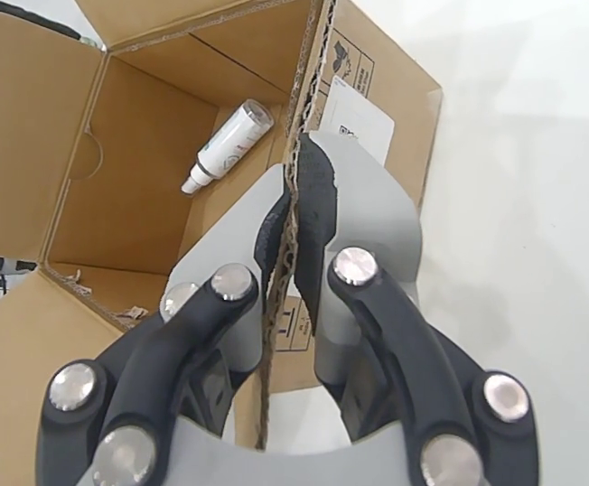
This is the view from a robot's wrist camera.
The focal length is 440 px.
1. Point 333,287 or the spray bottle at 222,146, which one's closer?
Point 333,287
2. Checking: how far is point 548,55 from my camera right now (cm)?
28.4 cm
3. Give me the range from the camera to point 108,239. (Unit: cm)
40.1 cm
